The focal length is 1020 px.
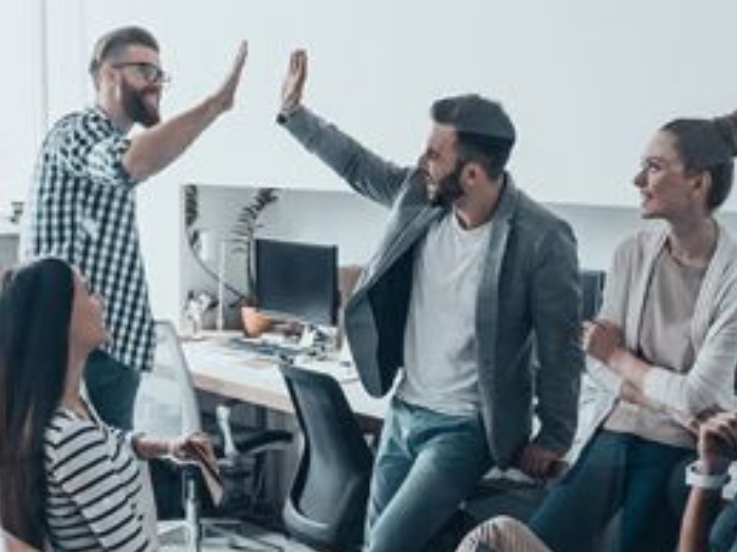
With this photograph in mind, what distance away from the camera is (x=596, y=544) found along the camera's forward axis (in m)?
1.68

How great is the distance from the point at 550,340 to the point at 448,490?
1.20ft

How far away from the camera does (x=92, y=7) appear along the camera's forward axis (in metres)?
2.17

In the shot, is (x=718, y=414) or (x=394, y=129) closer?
(x=718, y=414)

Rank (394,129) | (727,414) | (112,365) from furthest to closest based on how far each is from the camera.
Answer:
1. (112,365)
2. (394,129)
3. (727,414)

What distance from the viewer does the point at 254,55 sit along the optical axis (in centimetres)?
197

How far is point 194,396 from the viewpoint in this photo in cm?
232

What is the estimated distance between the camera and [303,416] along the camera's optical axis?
2.22 m

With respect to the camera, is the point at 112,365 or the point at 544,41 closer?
the point at 544,41

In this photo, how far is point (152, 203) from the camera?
2128 millimetres

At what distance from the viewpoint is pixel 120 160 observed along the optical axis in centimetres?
207

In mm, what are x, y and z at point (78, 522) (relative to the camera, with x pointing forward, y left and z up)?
(1633, 467, -396)

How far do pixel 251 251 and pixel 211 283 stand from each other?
13 centimetres

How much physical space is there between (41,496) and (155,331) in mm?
652

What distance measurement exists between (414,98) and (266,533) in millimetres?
1290

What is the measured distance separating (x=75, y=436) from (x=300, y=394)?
2.17ft

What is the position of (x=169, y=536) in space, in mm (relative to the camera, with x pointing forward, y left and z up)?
(2493, 489, -639)

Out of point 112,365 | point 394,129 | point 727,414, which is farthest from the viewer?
point 112,365

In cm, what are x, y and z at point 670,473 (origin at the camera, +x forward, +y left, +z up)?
(160, -47, -31)

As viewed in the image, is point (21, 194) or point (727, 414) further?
point (21, 194)

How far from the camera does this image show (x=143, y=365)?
223 centimetres

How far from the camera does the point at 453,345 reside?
180 cm

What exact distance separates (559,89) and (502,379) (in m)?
0.49
